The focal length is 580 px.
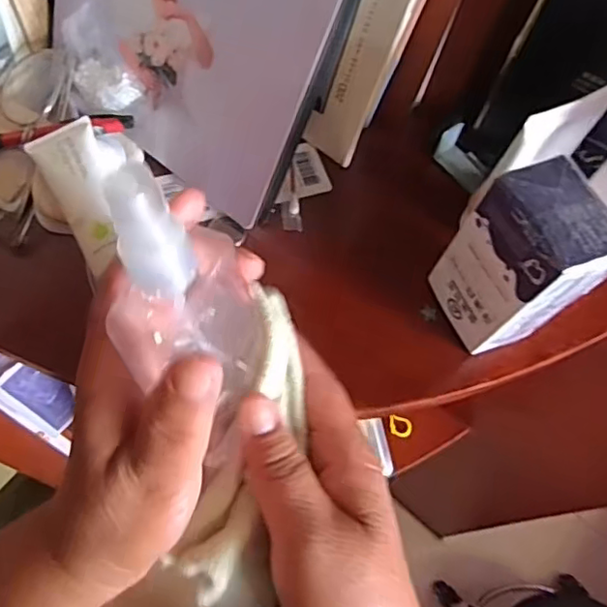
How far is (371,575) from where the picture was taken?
232 millimetres

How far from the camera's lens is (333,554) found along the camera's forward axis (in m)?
0.23

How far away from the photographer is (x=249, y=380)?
0.25m

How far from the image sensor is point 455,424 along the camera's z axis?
0.82 m

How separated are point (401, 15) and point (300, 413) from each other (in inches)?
8.31

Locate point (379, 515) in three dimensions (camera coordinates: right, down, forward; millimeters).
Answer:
(25, 78, 243)

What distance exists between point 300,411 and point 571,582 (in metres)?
1.20

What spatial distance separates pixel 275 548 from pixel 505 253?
16.1 centimetres

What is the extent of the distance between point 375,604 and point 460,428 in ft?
1.98

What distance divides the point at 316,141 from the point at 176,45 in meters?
0.12

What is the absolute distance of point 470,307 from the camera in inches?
12.97

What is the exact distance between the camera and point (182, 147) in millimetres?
356

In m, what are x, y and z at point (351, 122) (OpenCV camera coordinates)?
(0.028, -0.118, 0.365)

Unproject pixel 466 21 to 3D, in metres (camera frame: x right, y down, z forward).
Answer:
(0.096, -0.174, 0.354)

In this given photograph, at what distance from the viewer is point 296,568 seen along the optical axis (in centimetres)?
23.0

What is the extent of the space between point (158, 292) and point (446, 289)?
0.21 m

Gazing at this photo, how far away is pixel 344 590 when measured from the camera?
22.7cm

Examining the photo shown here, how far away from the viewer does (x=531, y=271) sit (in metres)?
0.27
